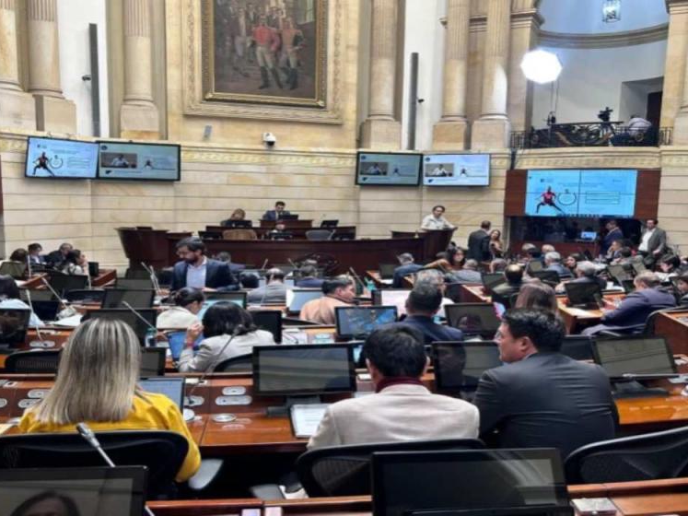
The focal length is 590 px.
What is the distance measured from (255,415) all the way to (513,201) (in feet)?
41.1

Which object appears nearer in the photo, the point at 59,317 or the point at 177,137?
the point at 59,317

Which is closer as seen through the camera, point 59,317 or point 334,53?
point 59,317

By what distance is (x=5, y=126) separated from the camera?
37.3 feet

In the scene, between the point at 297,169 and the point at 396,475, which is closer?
the point at 396,475

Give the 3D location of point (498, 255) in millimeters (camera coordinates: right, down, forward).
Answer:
(3255, -48, 12293)

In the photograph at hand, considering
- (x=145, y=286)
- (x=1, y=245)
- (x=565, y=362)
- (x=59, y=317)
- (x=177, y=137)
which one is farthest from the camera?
(x=177, y=137)

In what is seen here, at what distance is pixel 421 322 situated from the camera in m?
3.97

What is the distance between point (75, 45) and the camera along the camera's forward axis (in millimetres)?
12982

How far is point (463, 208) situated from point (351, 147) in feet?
10.8

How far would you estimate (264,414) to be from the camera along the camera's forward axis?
3078 millimetres

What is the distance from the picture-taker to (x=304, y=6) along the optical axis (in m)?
14.4

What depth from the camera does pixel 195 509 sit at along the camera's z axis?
194 centimetres

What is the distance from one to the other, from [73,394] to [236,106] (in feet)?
42.5

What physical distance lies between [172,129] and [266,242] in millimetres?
4620

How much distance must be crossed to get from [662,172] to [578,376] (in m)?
12.2

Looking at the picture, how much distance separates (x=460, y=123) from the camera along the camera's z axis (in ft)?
49.0

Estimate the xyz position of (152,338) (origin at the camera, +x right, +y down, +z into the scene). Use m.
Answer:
(-1.47, 0.62, 4.51)

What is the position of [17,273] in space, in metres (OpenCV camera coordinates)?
(-4.45, 0.21, 8.01)

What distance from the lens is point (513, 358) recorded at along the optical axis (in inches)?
111

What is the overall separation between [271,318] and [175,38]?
11.2 meters

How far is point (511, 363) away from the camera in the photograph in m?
2.70

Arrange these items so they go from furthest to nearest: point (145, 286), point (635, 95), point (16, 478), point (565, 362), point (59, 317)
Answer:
point (635, 95), point (145, 286), point (59, 317), point (565, 362), point (16, 478)
